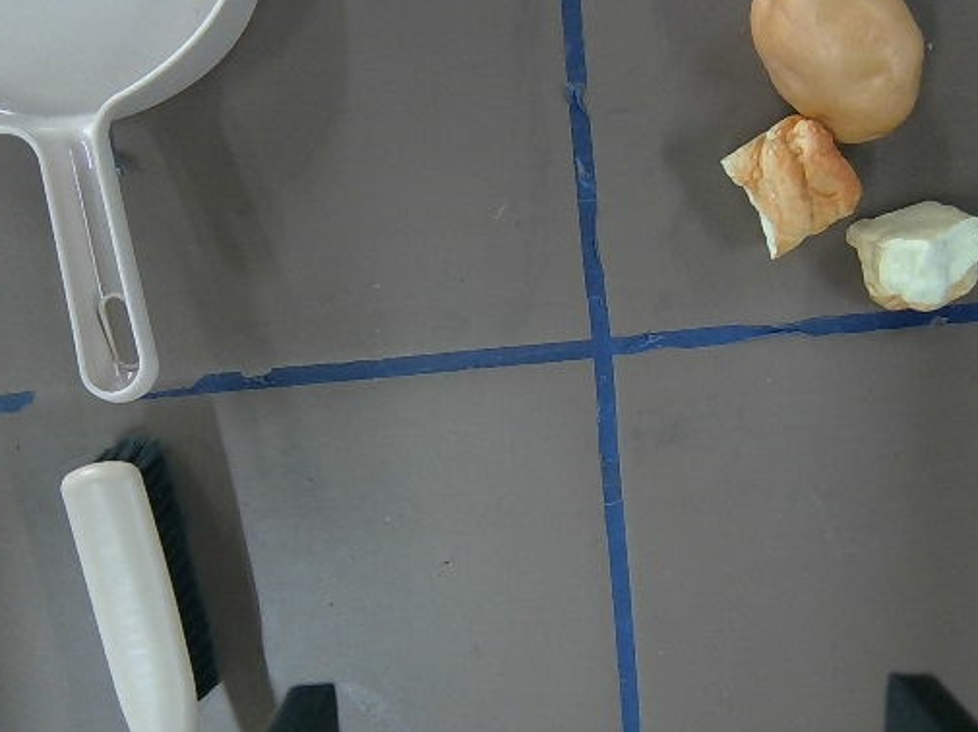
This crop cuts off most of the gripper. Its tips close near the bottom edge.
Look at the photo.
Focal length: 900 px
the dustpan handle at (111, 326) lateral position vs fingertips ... 21.0 centimetres to the left
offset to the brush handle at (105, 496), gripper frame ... 22.4 centimetres to the left, 2.8 centimetres down, 27.2 centimetres forward
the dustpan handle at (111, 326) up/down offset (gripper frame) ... 5.5 centimetres up
